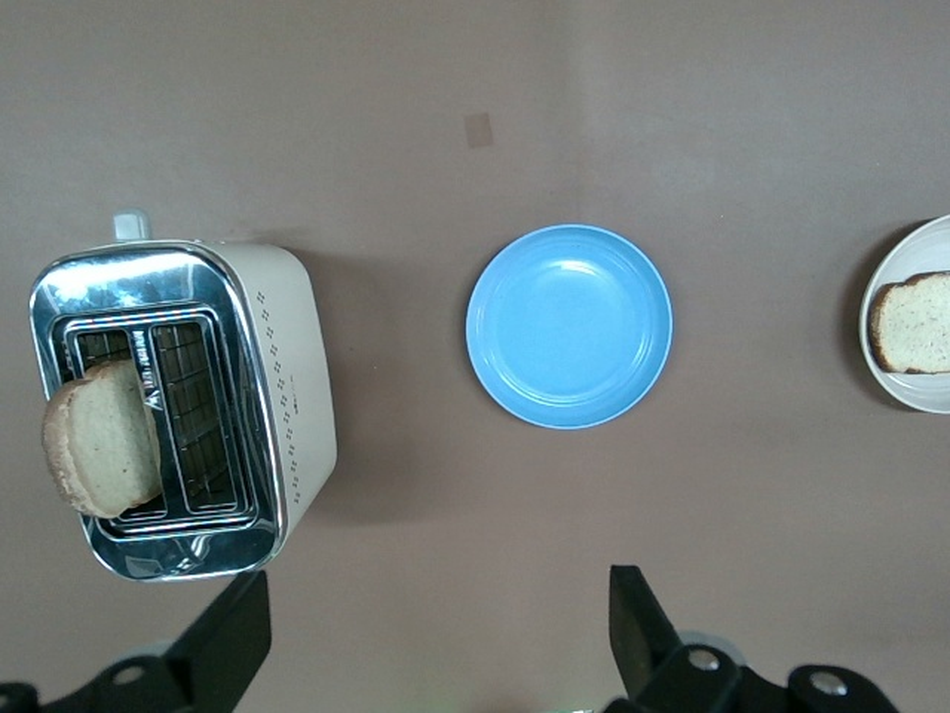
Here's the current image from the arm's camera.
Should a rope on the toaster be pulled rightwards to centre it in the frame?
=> yes
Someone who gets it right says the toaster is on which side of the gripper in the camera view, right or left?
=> left
